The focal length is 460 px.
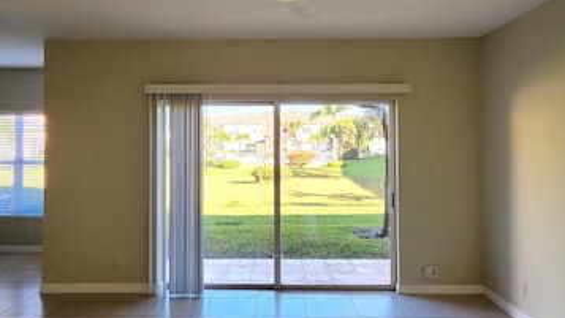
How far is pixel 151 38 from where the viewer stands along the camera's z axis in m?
4.46

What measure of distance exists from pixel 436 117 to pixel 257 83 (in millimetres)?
1785

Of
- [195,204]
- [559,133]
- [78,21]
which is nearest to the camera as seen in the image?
[559,133]

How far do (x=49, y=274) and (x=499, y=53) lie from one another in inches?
185

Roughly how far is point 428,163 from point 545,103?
1309 millimetres

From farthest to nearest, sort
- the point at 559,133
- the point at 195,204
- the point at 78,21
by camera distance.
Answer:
the point at 195,204 → the point at 78,21 → the point at 559,133

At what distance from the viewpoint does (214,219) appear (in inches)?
185

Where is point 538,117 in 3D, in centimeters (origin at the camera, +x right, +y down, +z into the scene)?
(195, -32, 353)

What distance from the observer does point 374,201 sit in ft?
15.5

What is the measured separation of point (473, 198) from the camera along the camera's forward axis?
14.9ft

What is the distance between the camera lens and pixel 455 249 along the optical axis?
4.56 meters

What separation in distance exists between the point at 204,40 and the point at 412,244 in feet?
9.35

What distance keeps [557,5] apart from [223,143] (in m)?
3.04

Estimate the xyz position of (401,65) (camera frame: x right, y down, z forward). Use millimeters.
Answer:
(1162, -919, 4526)

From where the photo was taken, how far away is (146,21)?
151 inches

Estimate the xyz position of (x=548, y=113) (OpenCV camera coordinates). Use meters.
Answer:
(1.95, -0.34, 3.40)

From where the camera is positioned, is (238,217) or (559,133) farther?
(238,217)

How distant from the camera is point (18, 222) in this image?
6.39 m

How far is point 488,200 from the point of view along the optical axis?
14.5ft

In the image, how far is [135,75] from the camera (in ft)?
14.8

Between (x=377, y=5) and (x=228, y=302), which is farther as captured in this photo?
(x=228, y=302)

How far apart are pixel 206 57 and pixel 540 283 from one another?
3.45m

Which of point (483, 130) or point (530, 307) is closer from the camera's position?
point (530, 307)
